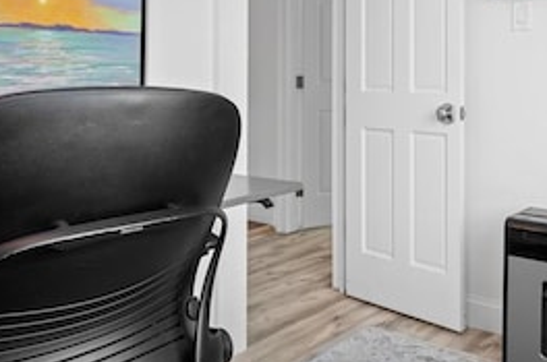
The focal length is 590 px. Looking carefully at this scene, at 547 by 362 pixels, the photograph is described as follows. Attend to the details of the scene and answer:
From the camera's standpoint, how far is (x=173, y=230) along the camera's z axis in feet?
4.06

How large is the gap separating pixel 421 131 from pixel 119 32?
1390 mm

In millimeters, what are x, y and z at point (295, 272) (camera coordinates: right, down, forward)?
(165, 537, 3790)

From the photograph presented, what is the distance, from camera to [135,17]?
7.71 feet

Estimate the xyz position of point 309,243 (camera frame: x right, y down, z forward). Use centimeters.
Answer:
(29, 43, 440)

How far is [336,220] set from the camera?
338 cm

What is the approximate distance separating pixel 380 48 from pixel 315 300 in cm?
138

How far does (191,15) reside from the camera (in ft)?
8.34

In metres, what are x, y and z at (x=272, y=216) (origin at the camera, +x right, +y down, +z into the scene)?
(0.03, 0.25, 4.81)

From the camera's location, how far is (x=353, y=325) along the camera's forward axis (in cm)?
294

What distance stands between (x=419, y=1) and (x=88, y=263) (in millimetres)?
2093

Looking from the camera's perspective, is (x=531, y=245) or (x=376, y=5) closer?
(x=531, y=245)

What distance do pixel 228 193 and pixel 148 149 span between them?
2.32 ft

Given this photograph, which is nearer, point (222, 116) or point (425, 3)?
point (222, 116)

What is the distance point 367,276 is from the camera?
10.4ft

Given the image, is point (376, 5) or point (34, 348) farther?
point (376, 5)

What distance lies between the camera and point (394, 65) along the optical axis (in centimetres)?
287

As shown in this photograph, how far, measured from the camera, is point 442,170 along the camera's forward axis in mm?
2730

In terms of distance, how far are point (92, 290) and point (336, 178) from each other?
2300 mm

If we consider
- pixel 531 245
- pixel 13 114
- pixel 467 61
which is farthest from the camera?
pixel 467 61

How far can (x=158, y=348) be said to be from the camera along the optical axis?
4.48 feet

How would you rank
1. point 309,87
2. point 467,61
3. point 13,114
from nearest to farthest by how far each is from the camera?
point 13,114
point 467,61
point 309,87

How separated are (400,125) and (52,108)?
7.04 ft
